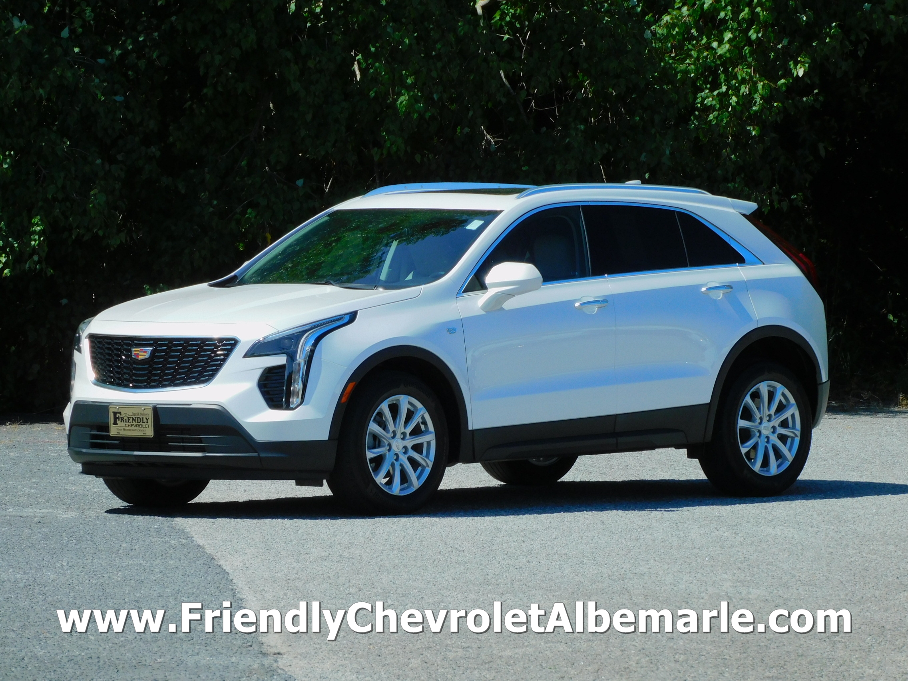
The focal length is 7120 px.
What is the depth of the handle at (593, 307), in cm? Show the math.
Opposite edges: (574, 306), (608, 304)
Actual size ~ 17.3 cm
Size in pixels = sqrt((608 - 574)**2 + (306 - 304)**2) = 34 px
Distance = focal length * actual size / size in pixels = 7120 * 17.3 / 34 = 3622.8 cm
